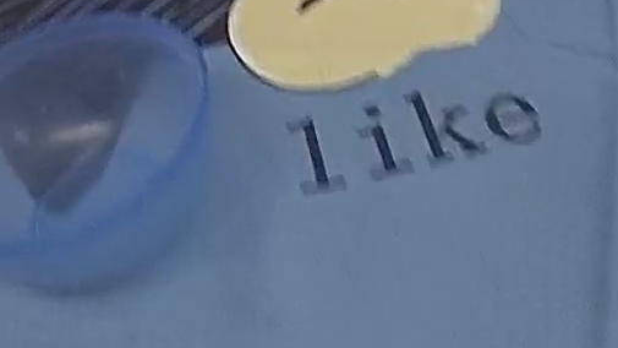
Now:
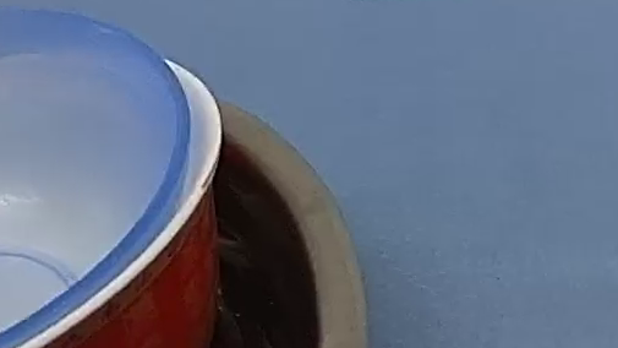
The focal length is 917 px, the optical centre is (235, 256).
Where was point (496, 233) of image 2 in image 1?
out of view
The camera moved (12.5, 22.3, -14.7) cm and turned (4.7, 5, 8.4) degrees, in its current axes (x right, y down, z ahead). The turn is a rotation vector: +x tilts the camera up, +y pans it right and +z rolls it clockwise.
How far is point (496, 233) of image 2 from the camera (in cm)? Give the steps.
Same point in image 1: out of view, so can't triangulate
Estimated depth ~ 20.4 cm
